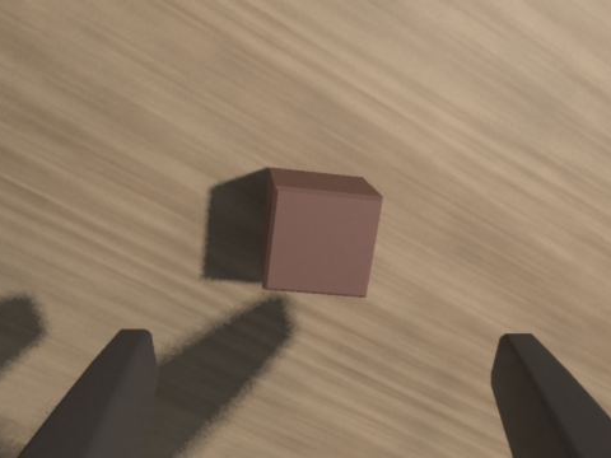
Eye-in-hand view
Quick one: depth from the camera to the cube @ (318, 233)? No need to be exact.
Approximately 171 millimetres.
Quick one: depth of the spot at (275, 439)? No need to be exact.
Approximately 229 millimetres.
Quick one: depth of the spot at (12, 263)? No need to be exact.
Approximately 197 millimetres.
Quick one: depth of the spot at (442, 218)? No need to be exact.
Approximately 209 millimetres.
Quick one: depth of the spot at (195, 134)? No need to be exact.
Approximately 191 millimetres.
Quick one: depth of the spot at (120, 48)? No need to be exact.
Approximately 181 millimetres.
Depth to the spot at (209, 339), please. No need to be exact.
Approximately 213 millimetres.
